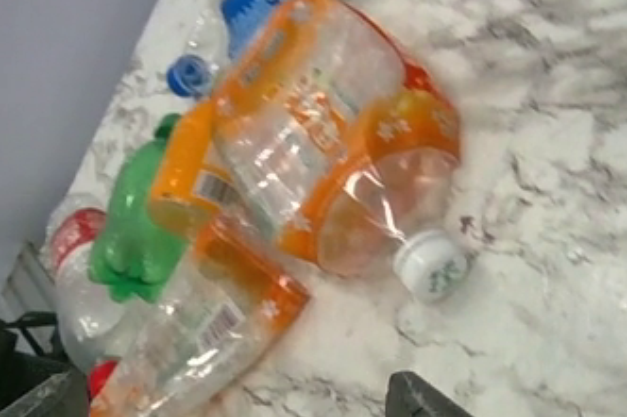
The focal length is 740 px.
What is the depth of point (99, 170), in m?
0.74
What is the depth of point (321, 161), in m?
0.39
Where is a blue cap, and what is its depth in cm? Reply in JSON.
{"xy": [187, 76], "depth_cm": 59.8}
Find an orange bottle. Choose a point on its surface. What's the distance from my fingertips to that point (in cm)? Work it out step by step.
Where the fingertips would meet: pixel (233, 387), depth ≈ 14.9 cm
Orange bottle: pixel (335, 129), depth ≈ 38.4 cm
Forward = object depth − fingertip depth = 38.4 − 14.9 = 23.5 cm
Right of the fingertips ≈ 4.3 cm
Down from the fingertips ≈ -10.3 cm
Straight-line distance = √(forward² + right² + down²) = √(23.5² + 4.3² + (-10.3)²) = 26.0 cm
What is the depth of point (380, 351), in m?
0.37
